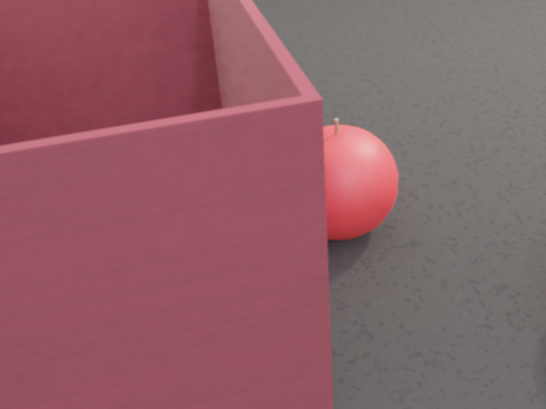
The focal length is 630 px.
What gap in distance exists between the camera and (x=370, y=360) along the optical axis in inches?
13.24

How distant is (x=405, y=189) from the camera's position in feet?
1.543

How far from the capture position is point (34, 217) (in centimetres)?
21.2

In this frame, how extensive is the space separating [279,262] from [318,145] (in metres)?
0.051

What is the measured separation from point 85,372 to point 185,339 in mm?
42

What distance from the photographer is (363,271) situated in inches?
15.62

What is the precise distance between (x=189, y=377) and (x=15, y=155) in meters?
0.123

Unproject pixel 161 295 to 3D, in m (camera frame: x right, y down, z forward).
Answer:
(-0.043, 0.035, 0.242)

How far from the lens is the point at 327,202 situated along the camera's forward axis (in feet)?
1.260

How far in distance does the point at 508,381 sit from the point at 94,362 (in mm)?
203

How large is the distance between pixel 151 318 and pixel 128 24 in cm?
29.6

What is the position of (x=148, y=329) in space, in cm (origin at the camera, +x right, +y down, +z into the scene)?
(-4.9, 5.0, 24.9)

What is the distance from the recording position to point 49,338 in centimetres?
24.1

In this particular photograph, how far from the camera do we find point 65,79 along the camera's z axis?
19.08 inches

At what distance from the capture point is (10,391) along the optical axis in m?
0.251

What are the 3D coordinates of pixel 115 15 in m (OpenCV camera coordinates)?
(-0.117, -0.141, 0.468)

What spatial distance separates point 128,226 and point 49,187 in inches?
1.20

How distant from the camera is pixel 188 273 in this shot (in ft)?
0.783
